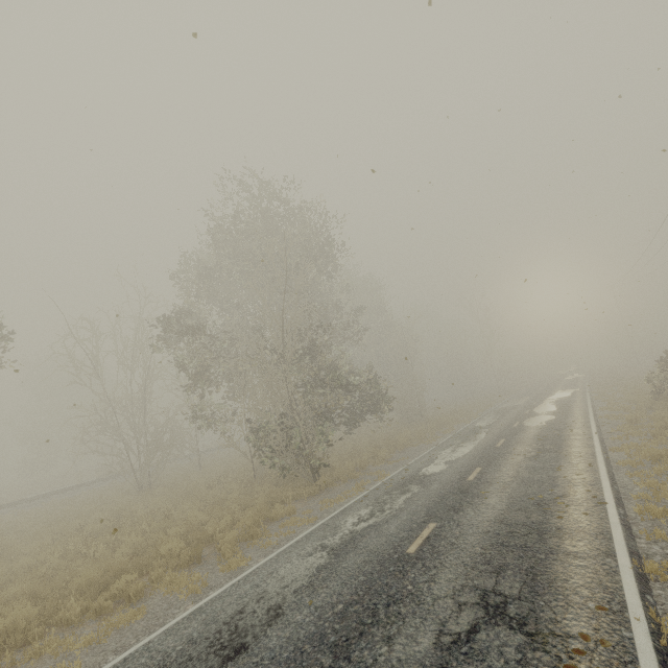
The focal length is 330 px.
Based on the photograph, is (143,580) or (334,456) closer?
(143,580)

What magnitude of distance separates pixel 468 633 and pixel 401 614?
1043 millimetres

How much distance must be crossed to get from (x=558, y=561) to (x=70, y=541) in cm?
1589

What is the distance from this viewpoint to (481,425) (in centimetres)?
2212

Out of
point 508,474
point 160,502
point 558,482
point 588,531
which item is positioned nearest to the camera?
point 588,531

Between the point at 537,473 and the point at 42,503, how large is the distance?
30622mm

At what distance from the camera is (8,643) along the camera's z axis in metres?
6.82

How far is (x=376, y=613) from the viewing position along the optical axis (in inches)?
213

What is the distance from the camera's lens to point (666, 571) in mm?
5469

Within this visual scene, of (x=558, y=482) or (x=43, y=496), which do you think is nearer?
(x=558, y=482)

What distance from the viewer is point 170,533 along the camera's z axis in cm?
1173

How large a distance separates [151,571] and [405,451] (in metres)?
13.7

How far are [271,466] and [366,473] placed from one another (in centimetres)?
450

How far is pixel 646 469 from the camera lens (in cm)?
998

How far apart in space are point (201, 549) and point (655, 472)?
1303 centimetres

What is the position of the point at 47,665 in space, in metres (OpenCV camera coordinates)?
(-5.28, 6.11, 6.16)

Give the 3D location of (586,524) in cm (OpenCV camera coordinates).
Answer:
(536, 405, 710)

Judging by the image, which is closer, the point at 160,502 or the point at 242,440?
the point at 160,502

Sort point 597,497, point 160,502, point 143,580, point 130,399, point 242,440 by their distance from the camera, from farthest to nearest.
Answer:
point 242,440 → point 130,399 → point 160,502 → point 143,580 → point 597,497
